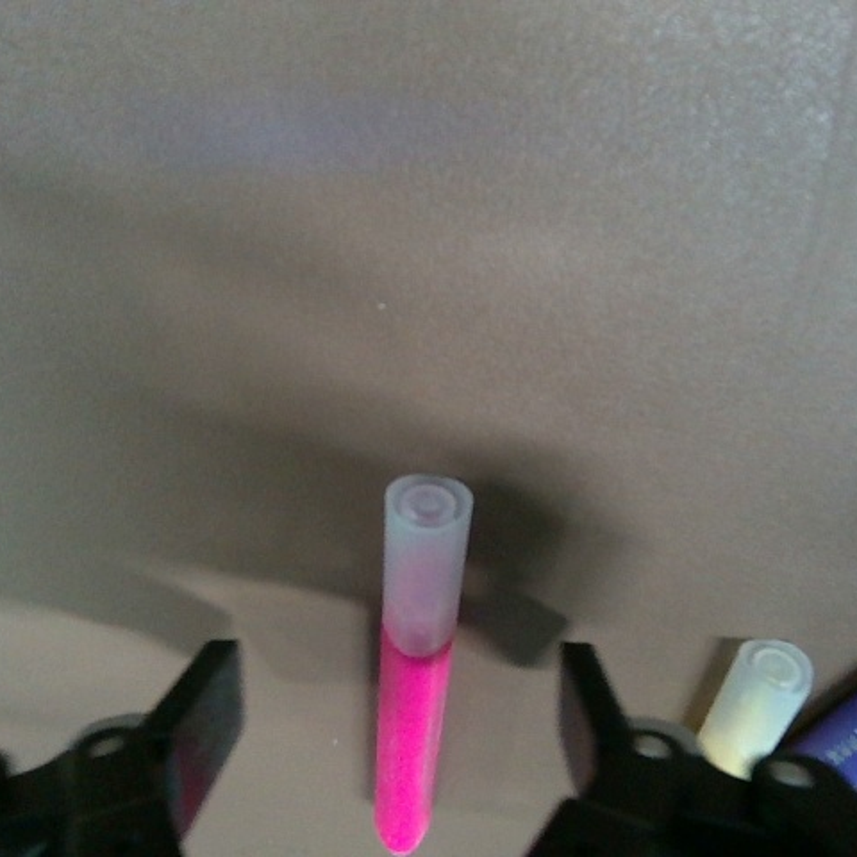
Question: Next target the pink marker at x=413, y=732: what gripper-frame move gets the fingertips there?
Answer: 0.4 cm to the right / 0.7 cm down / 0.3 cm back.

